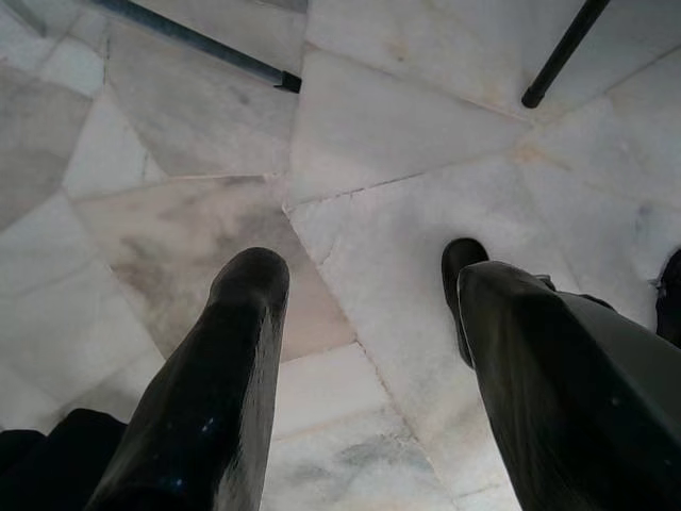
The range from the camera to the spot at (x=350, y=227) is 65.4 centimeters.
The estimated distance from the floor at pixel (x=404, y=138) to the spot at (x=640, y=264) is 37.7 centimeters.
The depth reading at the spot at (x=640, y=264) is 60.6 centimeters.
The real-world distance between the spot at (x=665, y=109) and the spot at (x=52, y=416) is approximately 113.2 centimeters.
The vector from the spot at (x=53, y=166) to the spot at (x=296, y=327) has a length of 50.0 centimeters.
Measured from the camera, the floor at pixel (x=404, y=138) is 62.9 centimeters away.
